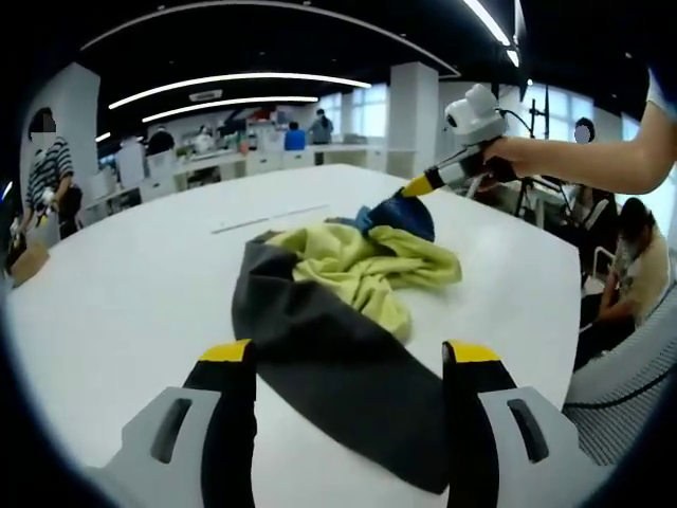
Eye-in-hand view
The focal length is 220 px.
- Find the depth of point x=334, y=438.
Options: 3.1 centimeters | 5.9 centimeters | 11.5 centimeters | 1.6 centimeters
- 11.5 centimeters
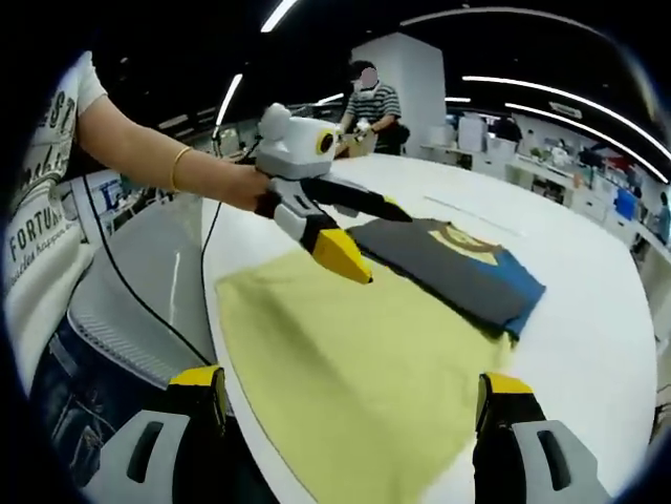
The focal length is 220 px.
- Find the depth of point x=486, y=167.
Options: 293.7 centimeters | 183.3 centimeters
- 183.3 centimeters
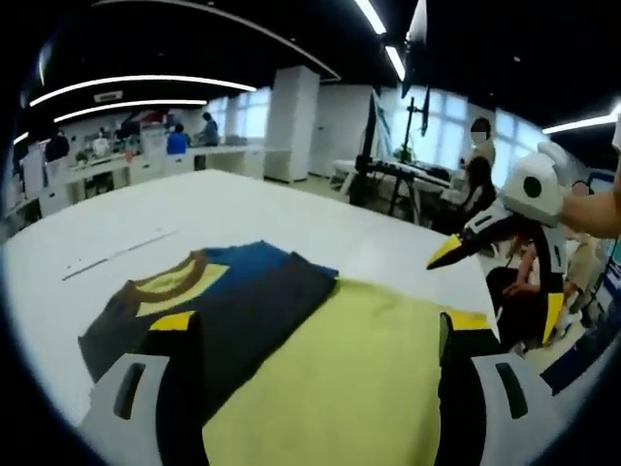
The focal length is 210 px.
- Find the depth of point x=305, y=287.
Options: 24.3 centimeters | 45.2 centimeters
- 24.3 centimeters
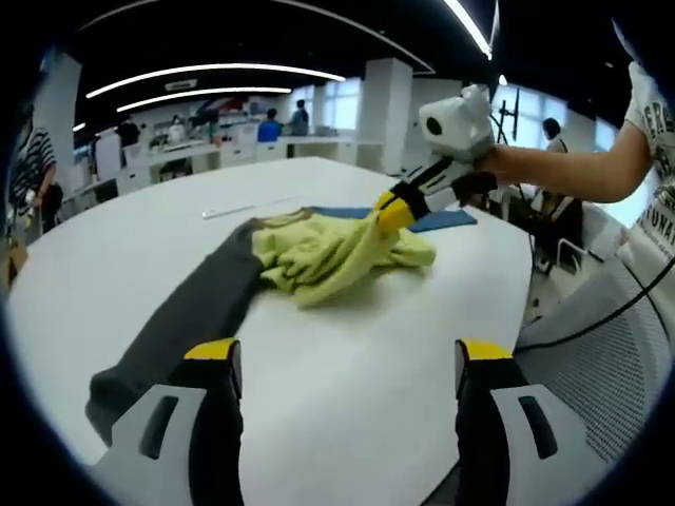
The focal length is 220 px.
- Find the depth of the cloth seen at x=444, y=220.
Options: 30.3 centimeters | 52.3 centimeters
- 52.3 centimeters
